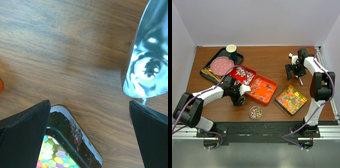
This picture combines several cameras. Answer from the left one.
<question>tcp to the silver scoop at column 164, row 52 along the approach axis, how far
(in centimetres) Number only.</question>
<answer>1.0</answer>
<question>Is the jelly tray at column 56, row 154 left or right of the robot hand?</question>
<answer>left</answer>
